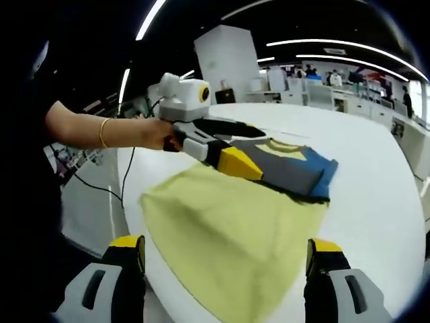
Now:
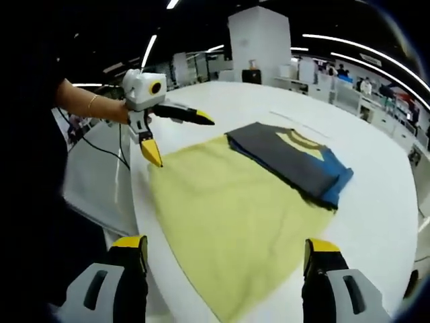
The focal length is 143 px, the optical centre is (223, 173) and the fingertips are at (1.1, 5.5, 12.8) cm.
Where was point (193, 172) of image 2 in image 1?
[183, 197]
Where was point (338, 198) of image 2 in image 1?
[328, 189]
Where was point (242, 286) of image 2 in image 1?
[250, 295]
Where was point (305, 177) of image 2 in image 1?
[290, 179]
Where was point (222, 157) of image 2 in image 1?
[207, 178]
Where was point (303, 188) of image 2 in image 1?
[291, 190]
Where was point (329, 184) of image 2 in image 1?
[315, 179]
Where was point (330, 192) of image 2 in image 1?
[319, 187]
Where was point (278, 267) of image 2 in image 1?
[282, 270]
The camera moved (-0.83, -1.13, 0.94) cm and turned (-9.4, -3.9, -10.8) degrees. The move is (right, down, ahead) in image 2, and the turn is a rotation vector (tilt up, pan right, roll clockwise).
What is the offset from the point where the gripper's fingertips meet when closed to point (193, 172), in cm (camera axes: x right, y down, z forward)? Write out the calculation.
In image 1: (183, 197)
Lens distortion: small
Without the rotation = (183, 197) rotated by (9.4, 3.9, 10.8) degrees = (192, 166)
Disparity in y = 166 − 172 = -6 px, too small to triangulate
Depth by eye ≈ 30.3 cm
Right of the camera = (x − centre x) × depth / focal length = (193 − 223) × 30.3 / 143 = -6.4 cm
Down from the camera = (y − centre y) × depth / focal length = (172 − 173) × 30.3 / 143 = -0.2 cm
From the fingertips = (right, down, depth) − fingertips = (-6.4, -0.2, 30.3) − (1.1, 5.5, 12.8) = (-7.5, -5.7, 17.5) cm
Between the fingers? no
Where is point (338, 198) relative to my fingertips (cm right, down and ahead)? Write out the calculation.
In image 1: (328, 189)
Lens distortion: too large to triangulate
Depth by eye ≈ 19.4 cm
Right of the camera ≈ 21.0 cm
Down from the camera ≈ 4.5 cm
From the fingertips = (right, down, depth) − fingertips = (21.0, 4.5, 19.4) − (1.1, 5.5, 12.8) = (19.9, -1.0, 6.6) cm
Between the fingers? no
